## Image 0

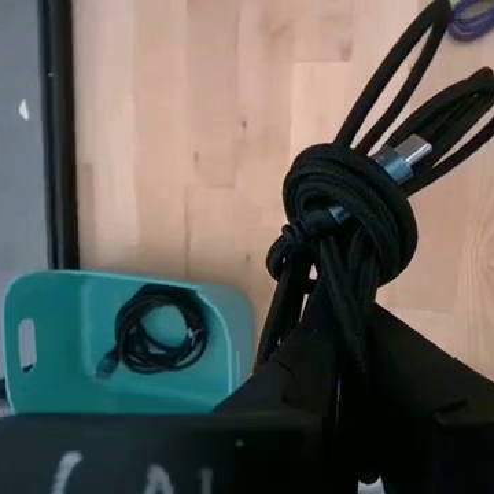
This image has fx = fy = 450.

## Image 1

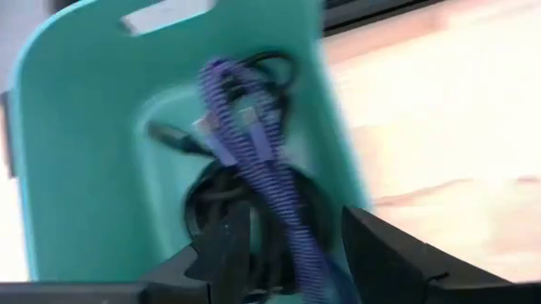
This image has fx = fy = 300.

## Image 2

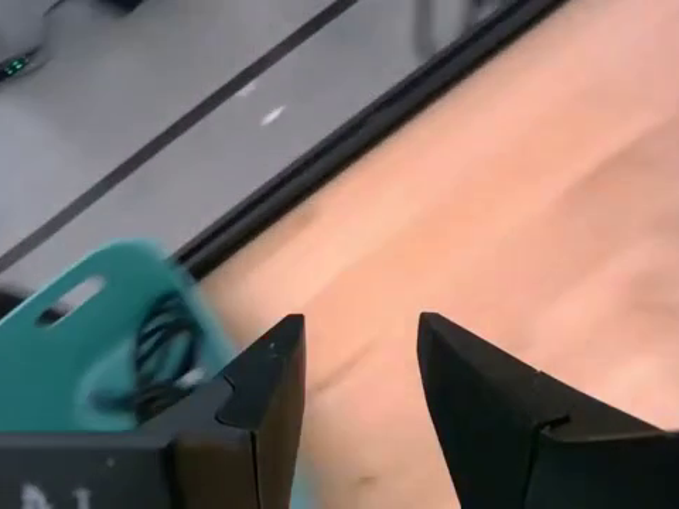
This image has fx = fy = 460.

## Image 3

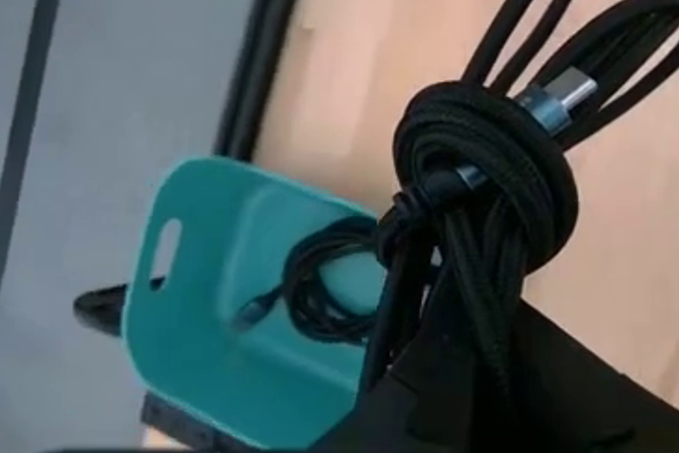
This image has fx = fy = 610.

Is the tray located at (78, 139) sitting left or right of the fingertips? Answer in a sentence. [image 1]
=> Horizontally, the tray located at (78, 139) is offset from the gripper to the left.
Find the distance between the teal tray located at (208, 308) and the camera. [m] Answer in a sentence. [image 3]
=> The distance between the camera and the teal tray located at (208, 308) comes out to 0.405 meters.
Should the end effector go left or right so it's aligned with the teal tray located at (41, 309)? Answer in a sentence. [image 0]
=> The lateral correction needed for the teal tray located at (41, 309) is to the left.
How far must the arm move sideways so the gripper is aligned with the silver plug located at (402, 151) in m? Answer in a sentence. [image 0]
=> In the left-right direction, the silver plug located at (402, 151) is displaced from the claw by 0.016 meters to the right.
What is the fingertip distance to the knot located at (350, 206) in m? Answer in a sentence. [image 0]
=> The knot located at (350, 206) lies roughly 0.030 meters from the fingertips.
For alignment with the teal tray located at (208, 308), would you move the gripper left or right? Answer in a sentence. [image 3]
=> Relative to the gripper, the teal tray located at (208, 308) is on the left.
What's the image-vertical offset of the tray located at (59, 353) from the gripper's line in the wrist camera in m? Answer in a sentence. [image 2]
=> In the end effector's frame, the tray located at (59, 353)'s up/down displacement from the approach line is 0.102 meters down.
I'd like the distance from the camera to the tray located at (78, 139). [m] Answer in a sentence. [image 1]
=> The z-distance from the camera to the tray located at (78, 139) is 0.157 meters.
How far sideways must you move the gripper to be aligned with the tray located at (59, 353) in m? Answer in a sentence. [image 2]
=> The off-center distance of the tray located at (59, 353) from the gripper centerline is 0.177 meters to the left.
